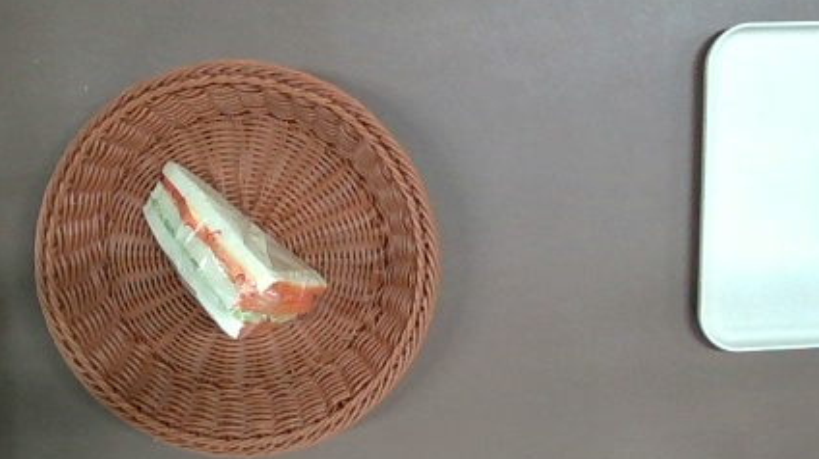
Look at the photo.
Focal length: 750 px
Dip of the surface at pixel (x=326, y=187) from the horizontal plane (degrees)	4
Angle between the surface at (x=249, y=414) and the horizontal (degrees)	51
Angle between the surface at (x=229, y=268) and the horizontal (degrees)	40
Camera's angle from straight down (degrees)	10
